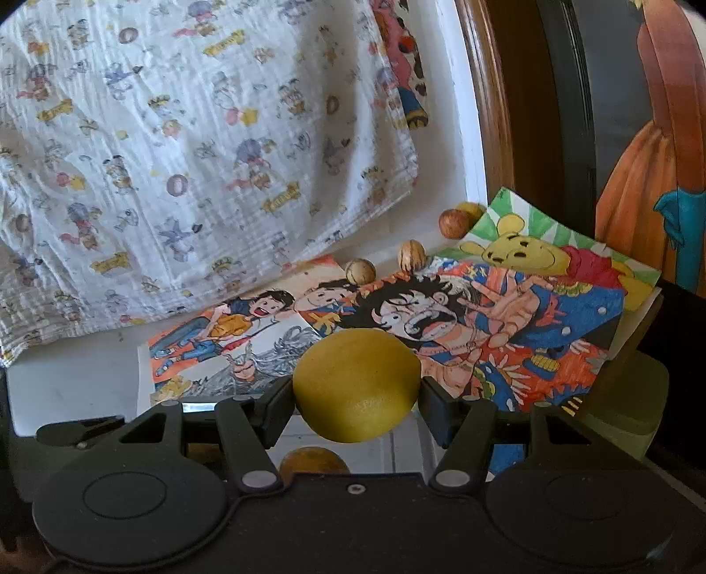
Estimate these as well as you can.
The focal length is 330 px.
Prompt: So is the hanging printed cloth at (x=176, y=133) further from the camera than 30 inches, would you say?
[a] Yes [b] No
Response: [b]

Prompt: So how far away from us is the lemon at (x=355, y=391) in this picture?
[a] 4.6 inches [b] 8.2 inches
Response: [a]

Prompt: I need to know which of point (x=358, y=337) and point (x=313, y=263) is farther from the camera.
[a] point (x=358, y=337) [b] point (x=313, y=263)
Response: [b]

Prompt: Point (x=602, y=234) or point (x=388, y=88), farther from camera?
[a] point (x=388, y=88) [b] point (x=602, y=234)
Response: [b]

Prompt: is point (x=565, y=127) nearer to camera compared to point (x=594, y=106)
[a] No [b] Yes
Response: [a]

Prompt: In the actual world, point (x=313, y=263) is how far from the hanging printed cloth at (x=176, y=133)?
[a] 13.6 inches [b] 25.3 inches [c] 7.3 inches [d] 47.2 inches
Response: [a]

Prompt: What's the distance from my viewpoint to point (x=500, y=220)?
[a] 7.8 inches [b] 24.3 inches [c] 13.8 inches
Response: [b]

